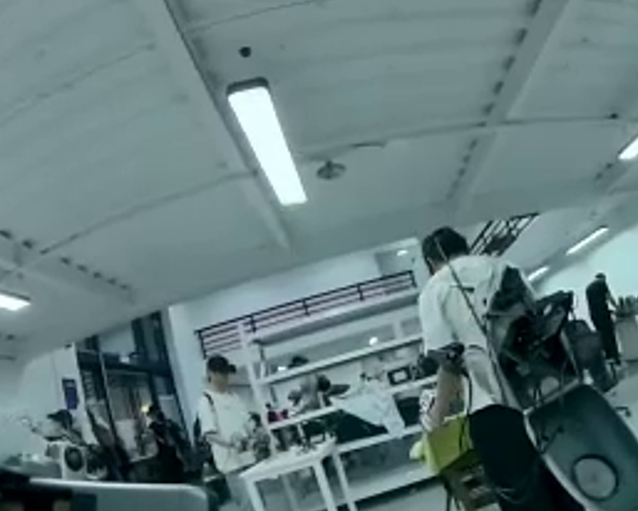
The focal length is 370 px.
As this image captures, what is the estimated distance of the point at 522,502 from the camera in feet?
3.037

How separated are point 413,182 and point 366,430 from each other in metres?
2.442

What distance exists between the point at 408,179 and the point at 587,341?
7.848ft

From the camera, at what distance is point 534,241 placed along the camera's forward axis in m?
4.552

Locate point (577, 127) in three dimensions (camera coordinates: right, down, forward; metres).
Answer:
(2.335, -1.381, 3.117)

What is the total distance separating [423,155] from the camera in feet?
10.866

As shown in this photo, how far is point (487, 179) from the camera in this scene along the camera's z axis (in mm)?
3891

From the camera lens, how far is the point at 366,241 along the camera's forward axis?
417.2 cm

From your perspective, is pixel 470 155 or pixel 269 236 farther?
pixel 269 236

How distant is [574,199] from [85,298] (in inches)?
222.02

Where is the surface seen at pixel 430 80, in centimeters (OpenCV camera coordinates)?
(70.1, -123.7, 254.5)

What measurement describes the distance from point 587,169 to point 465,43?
9.282 feet

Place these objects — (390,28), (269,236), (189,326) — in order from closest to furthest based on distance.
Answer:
1. (390,28)
2. (269,236)
3. (189,326)

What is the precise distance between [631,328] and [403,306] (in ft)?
11.706

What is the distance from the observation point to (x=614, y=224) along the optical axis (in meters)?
4.601

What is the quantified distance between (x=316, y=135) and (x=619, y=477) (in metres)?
2.794

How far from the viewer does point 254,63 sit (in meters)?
2.208

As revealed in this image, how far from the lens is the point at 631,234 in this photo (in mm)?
4444

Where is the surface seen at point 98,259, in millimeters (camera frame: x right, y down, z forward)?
(-2028, -49, 3483)

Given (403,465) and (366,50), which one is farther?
(403,465)

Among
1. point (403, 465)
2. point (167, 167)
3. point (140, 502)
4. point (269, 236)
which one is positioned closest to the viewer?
point (140, 502)

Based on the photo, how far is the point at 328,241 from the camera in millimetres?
4248

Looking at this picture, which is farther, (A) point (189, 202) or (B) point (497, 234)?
(B) point (497, 234)
